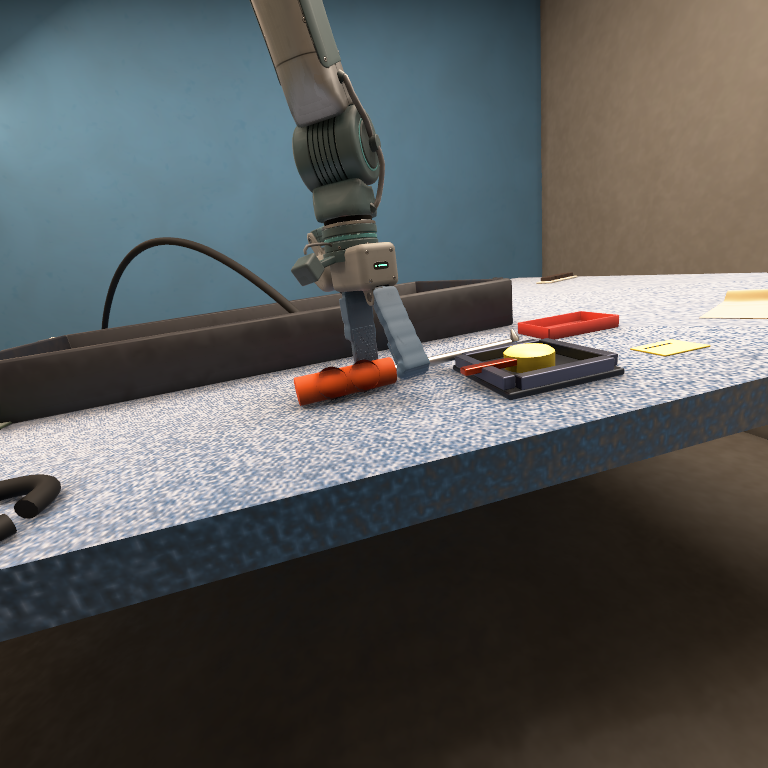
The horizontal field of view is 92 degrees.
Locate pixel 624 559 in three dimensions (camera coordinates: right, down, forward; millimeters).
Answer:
(674, 492, 1031)

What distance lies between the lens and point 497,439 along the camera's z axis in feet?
0.952

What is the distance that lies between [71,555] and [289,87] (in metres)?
0.416

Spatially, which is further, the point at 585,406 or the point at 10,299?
the point at 10,299

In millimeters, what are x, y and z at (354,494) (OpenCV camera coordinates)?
(-21, 79, 264)

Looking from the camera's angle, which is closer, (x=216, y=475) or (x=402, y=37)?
(x=216, y=475)

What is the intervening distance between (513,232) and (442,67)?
3.385ft

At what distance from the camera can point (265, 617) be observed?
3.309ft

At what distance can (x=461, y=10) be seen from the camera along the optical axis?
207.5 cm

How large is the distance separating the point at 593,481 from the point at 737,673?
68.5cm

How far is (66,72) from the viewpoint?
1752 millimetres

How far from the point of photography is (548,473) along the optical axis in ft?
0.990

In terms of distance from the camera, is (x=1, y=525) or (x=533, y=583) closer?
(x=1, y=525)

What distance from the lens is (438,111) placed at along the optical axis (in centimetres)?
218.1

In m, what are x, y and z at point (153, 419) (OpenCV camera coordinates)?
(-0.288, 0.044, 0.460)

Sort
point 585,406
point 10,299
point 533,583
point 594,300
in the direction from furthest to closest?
point 10,299 > point 533,583 > point 594,300 > point 585,406

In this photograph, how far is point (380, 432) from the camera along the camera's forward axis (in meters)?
0.332

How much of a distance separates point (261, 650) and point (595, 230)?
246.0cm

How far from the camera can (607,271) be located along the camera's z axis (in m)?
2.075

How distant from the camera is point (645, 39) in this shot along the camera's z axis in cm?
163.9

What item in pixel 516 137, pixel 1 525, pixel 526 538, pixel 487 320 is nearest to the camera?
pixel 1 525

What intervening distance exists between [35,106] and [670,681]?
10.235ft

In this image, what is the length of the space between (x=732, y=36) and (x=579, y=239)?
3.178 ft
